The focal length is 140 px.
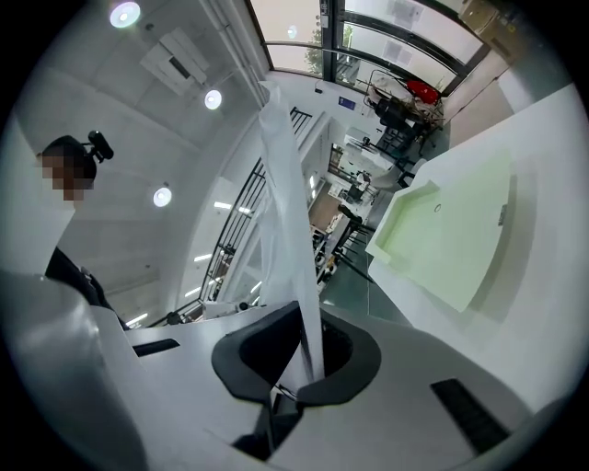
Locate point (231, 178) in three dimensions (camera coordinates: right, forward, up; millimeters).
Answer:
(-2341, 4175, 1882)

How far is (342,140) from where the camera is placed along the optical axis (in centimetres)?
422.3

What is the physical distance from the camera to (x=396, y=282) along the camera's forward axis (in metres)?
0.379

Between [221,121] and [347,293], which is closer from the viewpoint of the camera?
[347,293]

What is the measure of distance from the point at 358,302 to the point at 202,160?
567.3cm

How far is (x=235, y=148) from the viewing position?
4.037m

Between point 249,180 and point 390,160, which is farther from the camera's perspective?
point 249,180

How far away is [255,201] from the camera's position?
4.025 m

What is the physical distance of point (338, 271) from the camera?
3.491 m

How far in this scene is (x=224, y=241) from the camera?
4243mm

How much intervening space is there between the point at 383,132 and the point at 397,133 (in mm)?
415

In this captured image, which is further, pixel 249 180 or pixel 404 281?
pixel 249 180

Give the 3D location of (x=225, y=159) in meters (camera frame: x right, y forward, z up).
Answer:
(-2.552, 4.021, 2.553)

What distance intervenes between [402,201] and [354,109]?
386.5 centimetres

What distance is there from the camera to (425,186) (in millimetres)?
363

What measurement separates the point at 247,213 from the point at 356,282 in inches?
137.96

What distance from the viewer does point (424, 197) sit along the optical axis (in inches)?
15.87

